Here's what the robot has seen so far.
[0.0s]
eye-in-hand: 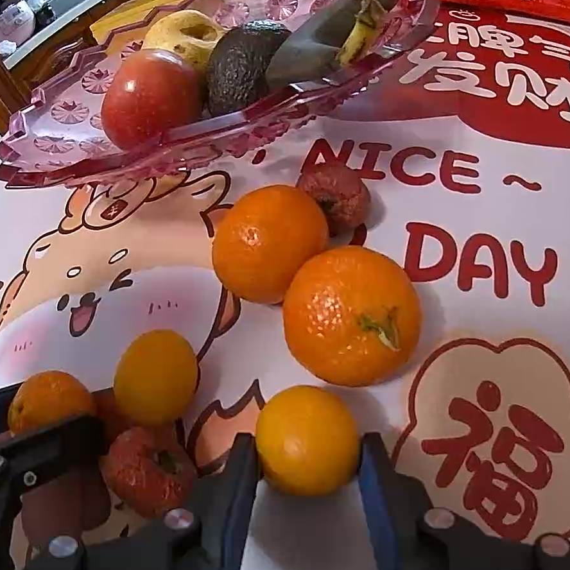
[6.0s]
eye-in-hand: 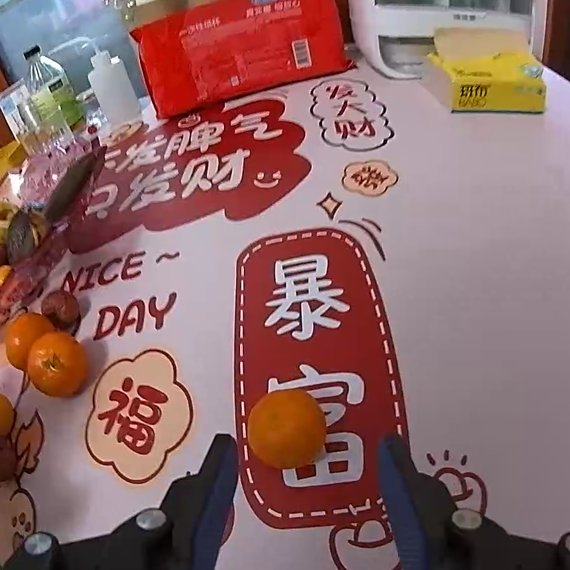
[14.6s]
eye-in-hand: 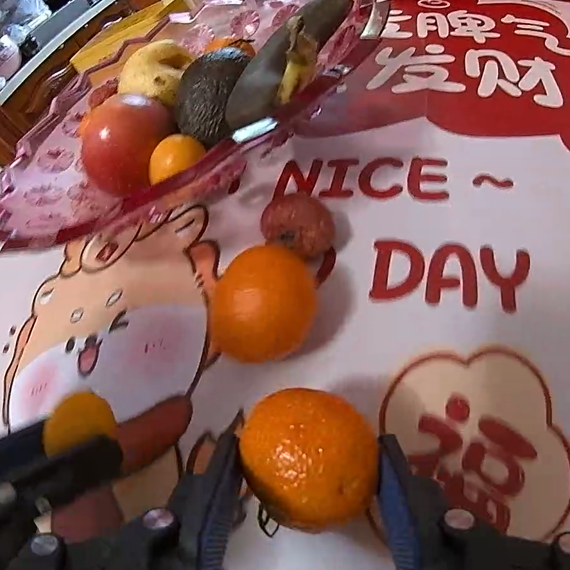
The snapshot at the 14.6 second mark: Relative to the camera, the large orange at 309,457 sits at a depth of 10 cm.
